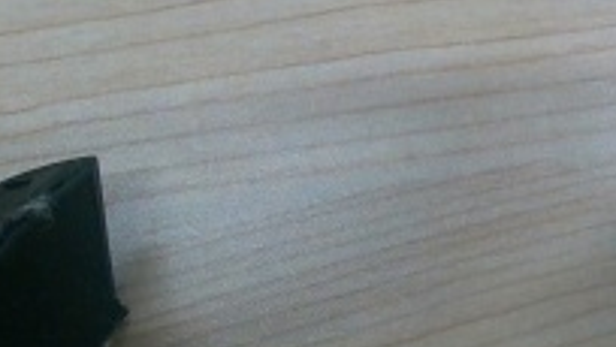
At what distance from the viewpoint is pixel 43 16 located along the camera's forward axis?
121mm

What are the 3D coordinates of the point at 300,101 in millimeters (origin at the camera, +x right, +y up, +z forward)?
(-1, 12, 110)

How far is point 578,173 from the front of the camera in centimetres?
10.2

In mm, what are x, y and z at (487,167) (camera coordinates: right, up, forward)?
(29, 1, 103)

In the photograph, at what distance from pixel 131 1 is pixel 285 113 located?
3.7 centimetres

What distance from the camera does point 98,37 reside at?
11.8 centimetres

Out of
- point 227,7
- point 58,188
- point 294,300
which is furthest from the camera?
point 227,7

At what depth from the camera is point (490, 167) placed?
0.10 m

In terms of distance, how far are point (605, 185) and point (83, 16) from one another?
95 mm

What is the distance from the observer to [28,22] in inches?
4.75

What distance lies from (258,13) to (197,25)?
0.01 meters

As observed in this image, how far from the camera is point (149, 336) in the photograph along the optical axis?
97 millimetres

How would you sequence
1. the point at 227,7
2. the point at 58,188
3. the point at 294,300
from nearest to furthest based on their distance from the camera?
the point at 58,188 < the point at 294,300 < the point at 227,7

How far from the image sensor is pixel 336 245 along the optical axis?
10.0 cm

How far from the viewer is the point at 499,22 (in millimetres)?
114

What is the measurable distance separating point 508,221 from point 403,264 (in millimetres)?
18

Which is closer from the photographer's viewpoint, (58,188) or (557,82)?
(58,188)

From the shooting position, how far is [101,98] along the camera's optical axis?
11.3 cm

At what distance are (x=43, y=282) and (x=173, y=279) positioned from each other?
0.095ft

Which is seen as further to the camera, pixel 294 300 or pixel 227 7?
pixel 227 7

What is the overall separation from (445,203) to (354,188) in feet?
0.05

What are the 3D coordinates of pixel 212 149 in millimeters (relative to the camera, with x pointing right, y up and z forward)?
(-15, 4, 108)
